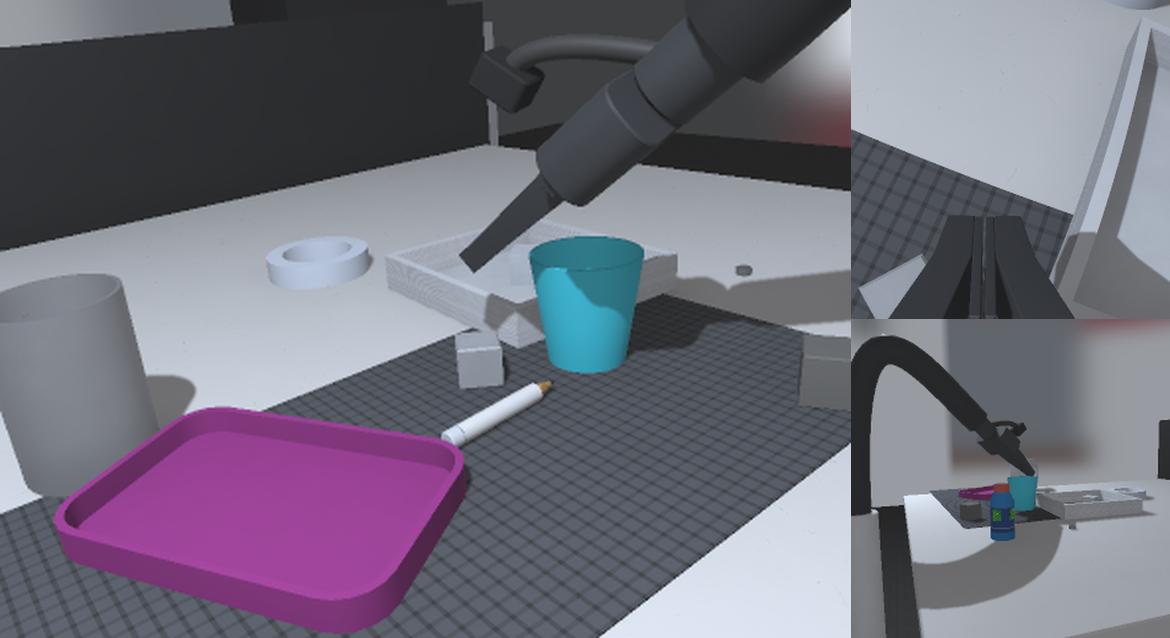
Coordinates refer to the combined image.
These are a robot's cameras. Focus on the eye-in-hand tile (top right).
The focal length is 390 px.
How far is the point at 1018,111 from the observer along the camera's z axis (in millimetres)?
244

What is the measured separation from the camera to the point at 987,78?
25.2 centimetres

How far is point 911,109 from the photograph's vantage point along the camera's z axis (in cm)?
23.3

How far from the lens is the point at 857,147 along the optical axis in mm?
214

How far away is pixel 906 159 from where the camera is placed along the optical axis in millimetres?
216

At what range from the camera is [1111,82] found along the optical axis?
0.875 feet

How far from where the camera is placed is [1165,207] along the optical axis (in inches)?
8.74

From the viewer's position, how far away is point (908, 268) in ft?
0.520
